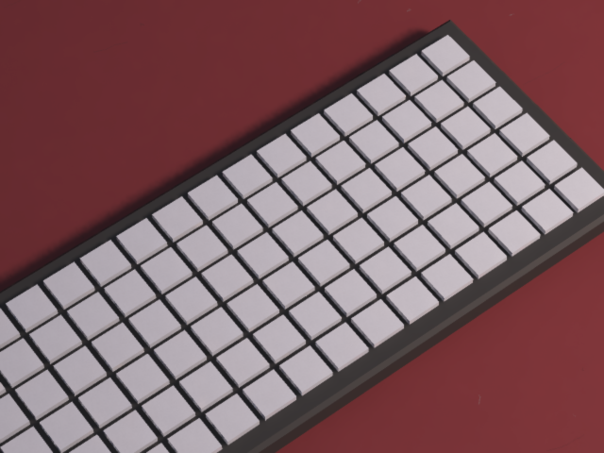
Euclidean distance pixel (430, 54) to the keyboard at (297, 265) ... 0.130m
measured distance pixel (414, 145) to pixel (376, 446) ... 0.145m
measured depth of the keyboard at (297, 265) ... 0.834m
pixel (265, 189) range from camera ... 0.852m
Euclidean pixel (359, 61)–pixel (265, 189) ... 0.096m
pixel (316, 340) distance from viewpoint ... 0.814m
